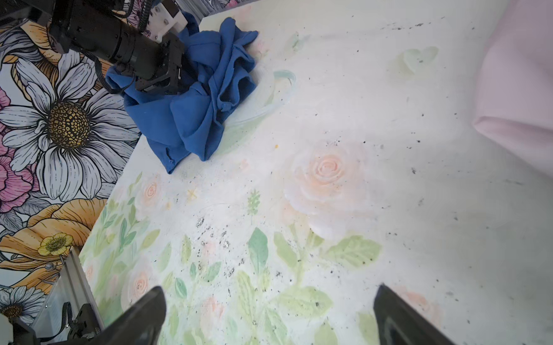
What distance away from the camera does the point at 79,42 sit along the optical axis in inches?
10.00

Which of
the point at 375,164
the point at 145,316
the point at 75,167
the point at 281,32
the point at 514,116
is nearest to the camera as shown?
the point at 145,316

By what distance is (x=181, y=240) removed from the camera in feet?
1.159

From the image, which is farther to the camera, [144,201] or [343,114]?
[144,201]

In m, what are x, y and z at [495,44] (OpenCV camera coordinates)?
(0.157, -0.086, 0.159)

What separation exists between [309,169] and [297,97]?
11.7 cm

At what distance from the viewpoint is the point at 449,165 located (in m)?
0.203

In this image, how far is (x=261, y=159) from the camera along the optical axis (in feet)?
1.054

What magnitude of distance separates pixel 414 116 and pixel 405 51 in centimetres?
8.8

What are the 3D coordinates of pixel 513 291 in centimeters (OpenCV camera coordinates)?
(17.1, 8.1, 15.7)

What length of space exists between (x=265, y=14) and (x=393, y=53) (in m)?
0.308

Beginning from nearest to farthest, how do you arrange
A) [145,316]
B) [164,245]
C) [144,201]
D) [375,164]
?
[145,316]
[375,164]
[164,245]
[144,201]

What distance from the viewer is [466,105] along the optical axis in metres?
0.213

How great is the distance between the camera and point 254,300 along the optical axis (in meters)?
0.251

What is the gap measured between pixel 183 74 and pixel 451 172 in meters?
0.414

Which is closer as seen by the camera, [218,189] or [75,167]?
[218,189]

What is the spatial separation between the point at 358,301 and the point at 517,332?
0.338 ft

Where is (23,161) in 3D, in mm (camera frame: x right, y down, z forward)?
(-560, -25, 446)

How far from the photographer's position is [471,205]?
185 millimetres

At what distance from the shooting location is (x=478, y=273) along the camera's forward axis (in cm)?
16.9

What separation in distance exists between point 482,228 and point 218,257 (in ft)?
0.950

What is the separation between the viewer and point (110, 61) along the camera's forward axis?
285 mm

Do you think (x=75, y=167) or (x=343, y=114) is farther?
(x=75, y=167)
